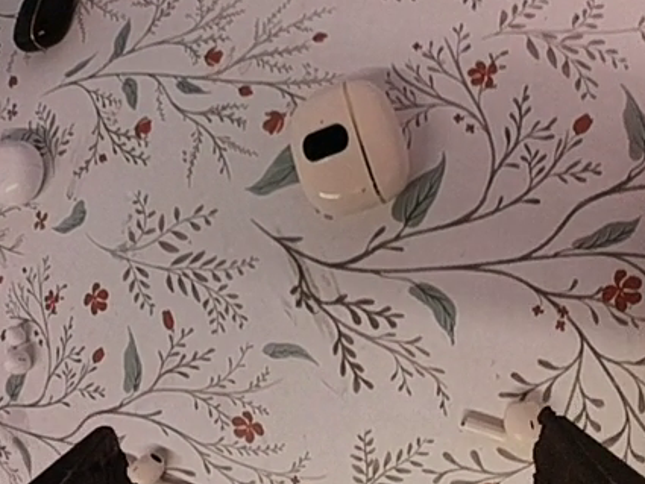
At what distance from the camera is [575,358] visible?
17.7 centimetres

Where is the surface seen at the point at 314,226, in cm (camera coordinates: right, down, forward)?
(-0.3, -0.6, 21.9)

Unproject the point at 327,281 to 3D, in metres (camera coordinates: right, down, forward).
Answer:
(0.002, 0.016, 0.213)

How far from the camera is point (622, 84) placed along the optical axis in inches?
7.24

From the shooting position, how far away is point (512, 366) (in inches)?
7.26

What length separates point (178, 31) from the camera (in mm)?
263

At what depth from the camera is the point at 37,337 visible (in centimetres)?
26.3

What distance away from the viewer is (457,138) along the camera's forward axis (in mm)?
205

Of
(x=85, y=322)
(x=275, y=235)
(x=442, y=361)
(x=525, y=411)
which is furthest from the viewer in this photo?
(x=85, y=322)

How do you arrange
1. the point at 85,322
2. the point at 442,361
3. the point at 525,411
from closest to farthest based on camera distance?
the point at 525,411 → the point at 442,361 → the point at 85,322

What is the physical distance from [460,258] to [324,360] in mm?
68

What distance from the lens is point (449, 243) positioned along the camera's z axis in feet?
0.654

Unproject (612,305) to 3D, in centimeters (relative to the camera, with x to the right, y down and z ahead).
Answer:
(10.9, 2.6, 17.5)

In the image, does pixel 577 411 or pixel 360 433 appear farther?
pixel 360 433

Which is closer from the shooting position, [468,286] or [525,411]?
[525,411]

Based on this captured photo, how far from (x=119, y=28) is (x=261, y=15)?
100mm

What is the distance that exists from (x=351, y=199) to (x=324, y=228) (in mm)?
25

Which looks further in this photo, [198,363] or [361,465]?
[198,363]

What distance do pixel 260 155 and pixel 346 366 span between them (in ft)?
0.332

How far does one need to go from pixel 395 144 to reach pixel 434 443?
0.117m

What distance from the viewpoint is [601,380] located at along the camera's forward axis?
0.172 meters

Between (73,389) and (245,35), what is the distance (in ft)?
0.680

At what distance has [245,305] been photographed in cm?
22.4
